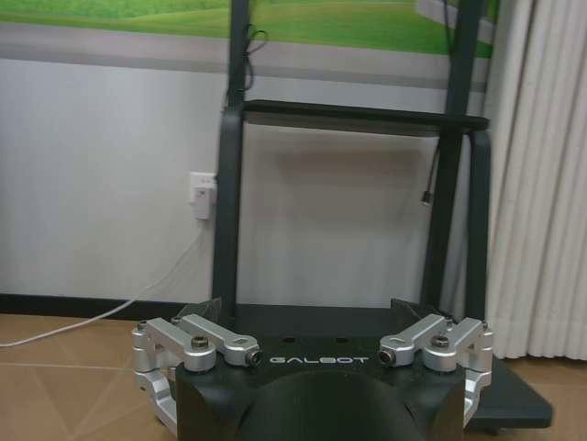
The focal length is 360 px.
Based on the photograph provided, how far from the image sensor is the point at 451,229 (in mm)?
955

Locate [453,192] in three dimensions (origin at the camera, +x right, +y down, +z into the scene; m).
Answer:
(0.399, -0.074, 0.868)

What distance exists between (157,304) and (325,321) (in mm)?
483

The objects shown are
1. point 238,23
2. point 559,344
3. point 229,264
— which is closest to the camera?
point 229,264

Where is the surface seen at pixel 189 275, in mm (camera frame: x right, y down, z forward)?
(-282, 147, 1018)

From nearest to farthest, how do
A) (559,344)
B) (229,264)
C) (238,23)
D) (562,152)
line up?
(229,264)
(238,23)
(562,152)
(559,344)

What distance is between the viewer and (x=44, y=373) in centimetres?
77.3

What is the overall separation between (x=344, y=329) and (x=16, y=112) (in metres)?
1.005

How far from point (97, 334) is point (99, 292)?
13.1 cm

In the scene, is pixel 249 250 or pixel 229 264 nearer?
pixel 229 264

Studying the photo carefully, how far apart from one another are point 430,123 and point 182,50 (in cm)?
63.5

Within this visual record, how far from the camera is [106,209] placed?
38.50 inches

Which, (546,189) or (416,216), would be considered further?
(416,216)

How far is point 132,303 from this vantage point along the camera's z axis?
3.365 feet

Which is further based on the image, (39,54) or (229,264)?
(39,54)

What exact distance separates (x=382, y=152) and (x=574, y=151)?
0.436 meters

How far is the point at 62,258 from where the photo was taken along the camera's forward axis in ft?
3.289

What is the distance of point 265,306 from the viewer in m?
0.984

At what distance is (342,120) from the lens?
69.6 centimetres

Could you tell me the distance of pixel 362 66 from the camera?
3.030 ft

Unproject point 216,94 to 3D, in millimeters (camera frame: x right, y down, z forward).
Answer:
(-186, -333, 927)

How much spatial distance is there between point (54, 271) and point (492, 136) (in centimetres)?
121.2

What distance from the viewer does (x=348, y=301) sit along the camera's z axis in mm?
1043
